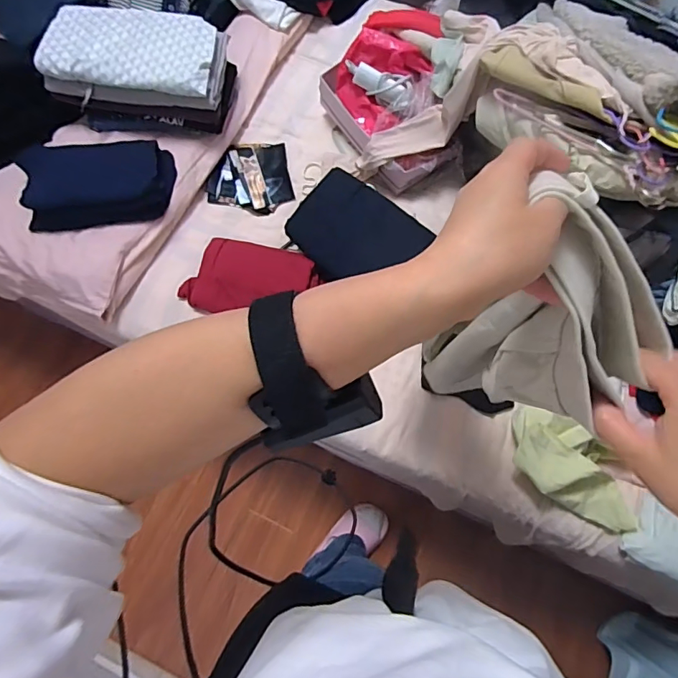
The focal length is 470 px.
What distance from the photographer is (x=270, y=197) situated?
3.458 ft

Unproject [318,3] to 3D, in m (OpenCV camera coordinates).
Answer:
(-0.052, -0.886, 1.180)

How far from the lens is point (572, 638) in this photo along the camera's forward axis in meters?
1.114

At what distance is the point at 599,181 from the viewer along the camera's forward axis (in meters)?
0.686

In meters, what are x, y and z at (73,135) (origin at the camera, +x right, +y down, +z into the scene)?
(-0.603, -0.470, 1.100)

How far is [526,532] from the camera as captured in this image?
867mm

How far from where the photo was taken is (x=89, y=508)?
0.700 ft

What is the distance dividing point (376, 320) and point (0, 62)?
136.2 cm

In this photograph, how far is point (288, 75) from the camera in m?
1.195

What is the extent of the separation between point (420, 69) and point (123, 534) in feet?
3.409

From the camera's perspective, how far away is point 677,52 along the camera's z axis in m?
0.712

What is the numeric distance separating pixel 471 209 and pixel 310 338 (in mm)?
106

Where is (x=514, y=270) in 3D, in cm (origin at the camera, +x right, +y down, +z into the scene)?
(8.5, -3.3, 21.7)

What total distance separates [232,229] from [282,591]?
796 millimetres

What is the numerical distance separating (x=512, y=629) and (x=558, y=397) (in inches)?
8.53

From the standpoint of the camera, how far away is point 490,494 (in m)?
0.856

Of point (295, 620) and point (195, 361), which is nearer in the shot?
point (195, 361)

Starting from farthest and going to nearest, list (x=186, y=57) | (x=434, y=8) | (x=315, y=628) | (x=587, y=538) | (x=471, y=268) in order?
(x=434, y=8), (x=186, y=57), (x=587, y=538), (x=315, y=628), (x=471, y=268)

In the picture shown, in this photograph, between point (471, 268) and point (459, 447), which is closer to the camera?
point (471, 268)

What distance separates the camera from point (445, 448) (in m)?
0.872

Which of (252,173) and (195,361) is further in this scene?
(252,173)

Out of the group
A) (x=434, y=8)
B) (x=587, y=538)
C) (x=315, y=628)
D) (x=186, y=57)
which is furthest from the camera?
(x=434, y=8)

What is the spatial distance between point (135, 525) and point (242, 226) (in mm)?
892
